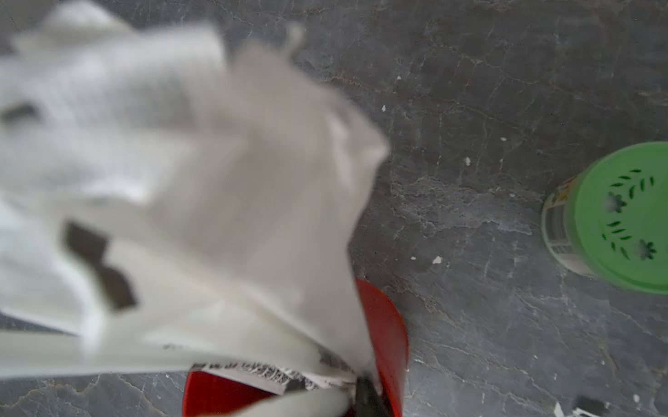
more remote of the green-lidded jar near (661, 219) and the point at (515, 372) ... point at (515, 372)
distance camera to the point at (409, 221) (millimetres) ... 223
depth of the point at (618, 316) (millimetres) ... 185
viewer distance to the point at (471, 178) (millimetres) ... 215
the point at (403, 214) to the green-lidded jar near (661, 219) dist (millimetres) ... 131
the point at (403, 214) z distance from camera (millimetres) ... 224
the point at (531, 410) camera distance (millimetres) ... 191
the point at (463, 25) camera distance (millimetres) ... 228
